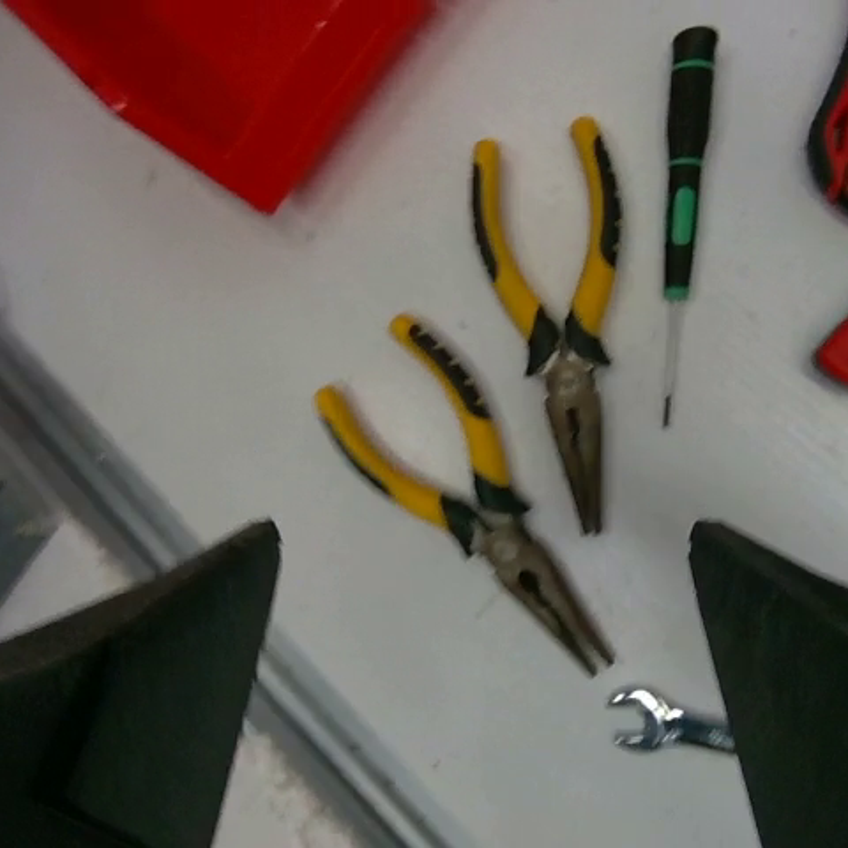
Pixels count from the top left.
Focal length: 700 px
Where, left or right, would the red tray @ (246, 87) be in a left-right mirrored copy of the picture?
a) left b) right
b

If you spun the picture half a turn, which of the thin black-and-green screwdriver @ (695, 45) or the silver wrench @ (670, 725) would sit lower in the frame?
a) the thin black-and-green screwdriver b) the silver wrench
a

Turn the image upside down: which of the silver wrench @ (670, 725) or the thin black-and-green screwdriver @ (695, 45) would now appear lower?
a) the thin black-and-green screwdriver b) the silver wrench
a

